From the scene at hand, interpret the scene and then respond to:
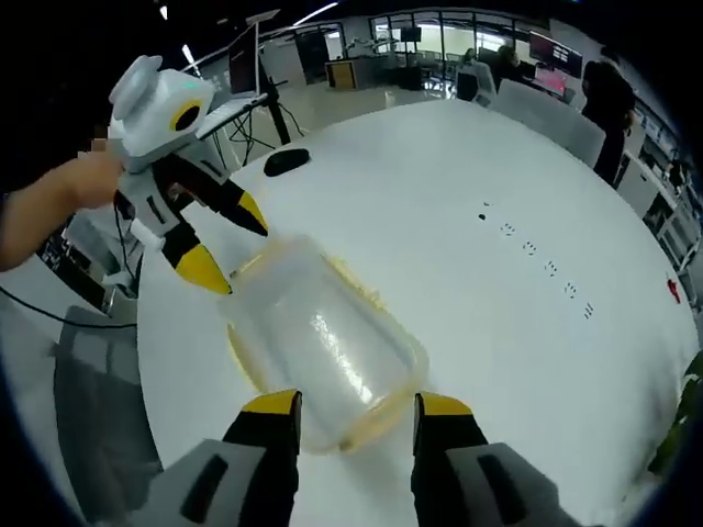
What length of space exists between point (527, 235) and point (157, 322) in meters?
0.604

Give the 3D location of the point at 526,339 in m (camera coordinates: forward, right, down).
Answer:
(0.193, 0.187, 0.066)

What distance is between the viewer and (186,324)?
10.82 inches

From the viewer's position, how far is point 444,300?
0.776 feet

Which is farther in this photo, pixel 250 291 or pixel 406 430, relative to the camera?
pixel 250 291

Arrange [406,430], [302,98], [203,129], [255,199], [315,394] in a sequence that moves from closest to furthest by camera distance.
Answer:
[406,430]
[315,394]
[255,199]
[203,129]
[302,98]

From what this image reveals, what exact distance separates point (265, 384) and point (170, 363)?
175 millimetres

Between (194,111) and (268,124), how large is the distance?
8.683 feet

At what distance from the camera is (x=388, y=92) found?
269.0 centimetres

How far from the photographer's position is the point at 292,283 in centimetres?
28.0

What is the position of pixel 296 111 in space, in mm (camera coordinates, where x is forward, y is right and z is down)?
(2563, -812, -2371)

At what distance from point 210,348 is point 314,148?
0.465 metres

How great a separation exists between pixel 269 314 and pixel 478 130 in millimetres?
641

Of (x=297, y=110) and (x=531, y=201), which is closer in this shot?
(x=531, y=201)

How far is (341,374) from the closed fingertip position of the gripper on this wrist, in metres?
0.097

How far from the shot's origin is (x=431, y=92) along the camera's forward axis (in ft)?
8.450

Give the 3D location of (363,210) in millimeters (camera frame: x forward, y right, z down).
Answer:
(329, 14, -101)

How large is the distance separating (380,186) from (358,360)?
0.891 feet

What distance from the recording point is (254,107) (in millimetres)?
441

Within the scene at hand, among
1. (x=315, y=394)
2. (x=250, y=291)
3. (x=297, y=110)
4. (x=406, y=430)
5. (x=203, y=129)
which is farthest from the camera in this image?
(x=297, y=110)

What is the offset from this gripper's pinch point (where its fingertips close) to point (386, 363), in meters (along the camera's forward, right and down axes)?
(0.085, 0.020, 0.027)

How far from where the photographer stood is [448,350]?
208 millimetres

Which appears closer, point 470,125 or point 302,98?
point 470,125

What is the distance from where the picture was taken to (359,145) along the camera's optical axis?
1.471 feet

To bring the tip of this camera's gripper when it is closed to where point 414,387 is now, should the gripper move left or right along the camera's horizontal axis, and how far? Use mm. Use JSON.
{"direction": "right", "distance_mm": 46}

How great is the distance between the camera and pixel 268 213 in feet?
1.200

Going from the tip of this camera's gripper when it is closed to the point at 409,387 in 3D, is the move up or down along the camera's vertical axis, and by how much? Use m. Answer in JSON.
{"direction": "down", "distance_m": 0.046}
